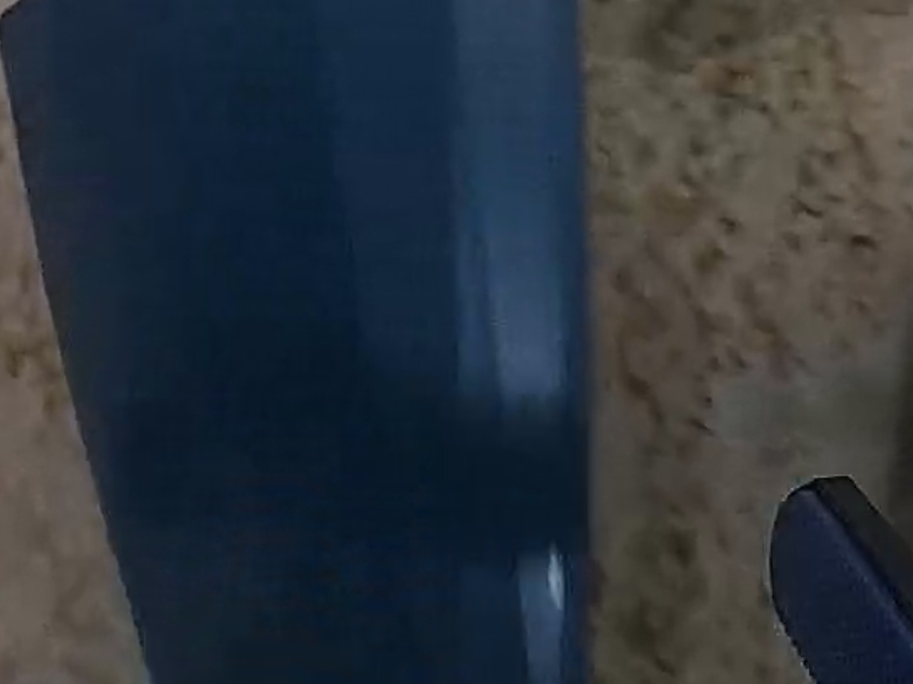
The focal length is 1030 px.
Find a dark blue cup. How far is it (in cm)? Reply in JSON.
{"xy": [297, 150], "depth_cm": 10.1}
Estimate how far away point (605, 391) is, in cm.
17.2
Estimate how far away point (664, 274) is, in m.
0.175
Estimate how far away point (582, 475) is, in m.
0.121
